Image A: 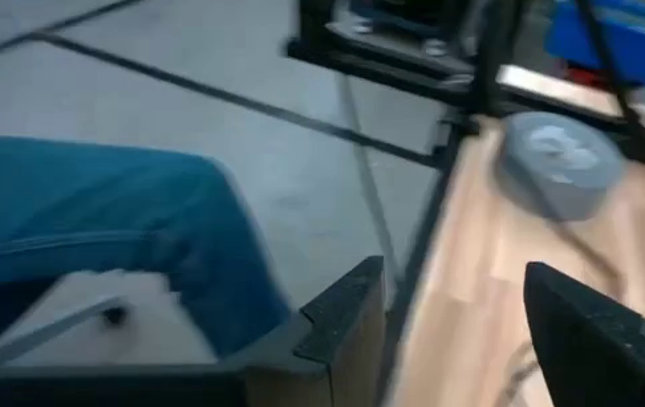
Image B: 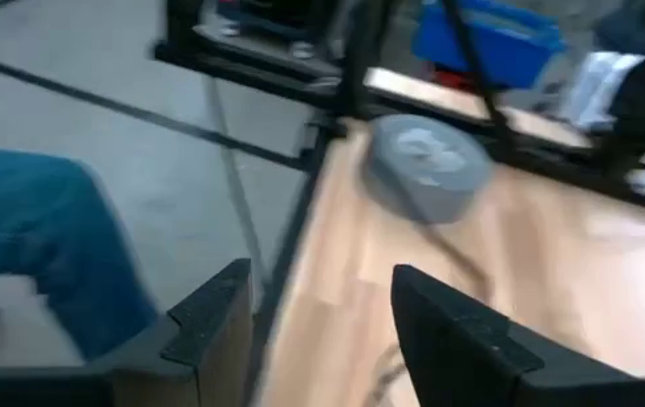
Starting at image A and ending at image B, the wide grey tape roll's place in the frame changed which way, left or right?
Left.
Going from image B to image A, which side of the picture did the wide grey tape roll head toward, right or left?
Right.
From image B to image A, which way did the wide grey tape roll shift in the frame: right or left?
Right.
